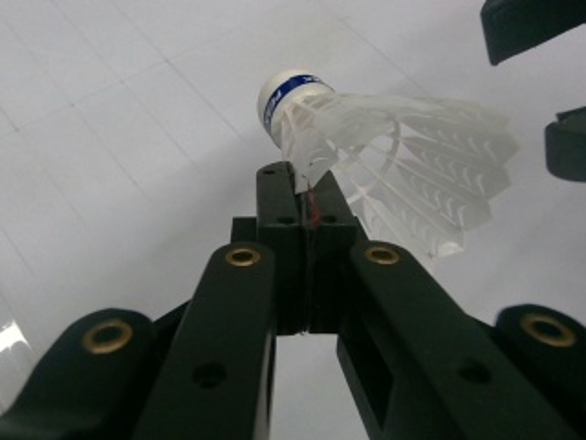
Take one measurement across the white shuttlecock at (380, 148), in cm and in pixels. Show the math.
Actual span ≈ 7.1 cm
Edge pixels: (264, 88), (487, 203)
Apparent span = sqrt((487 - 264)^2 + (203 - 88)^2) = 251 px
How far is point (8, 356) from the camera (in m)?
0.16
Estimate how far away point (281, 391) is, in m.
0.17
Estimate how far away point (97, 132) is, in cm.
20.7
